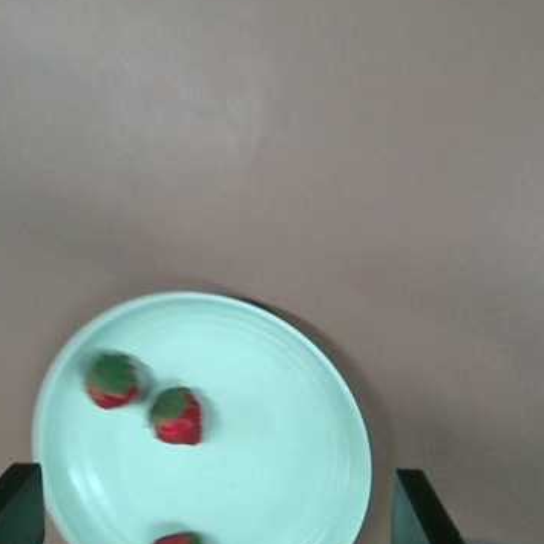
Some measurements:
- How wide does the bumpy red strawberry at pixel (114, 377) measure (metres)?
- Around 0.032 metres, I'd say.
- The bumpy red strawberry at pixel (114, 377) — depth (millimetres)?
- The depth is 356 millimetres.
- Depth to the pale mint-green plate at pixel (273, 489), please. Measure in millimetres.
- Depth: 364 millimetres.
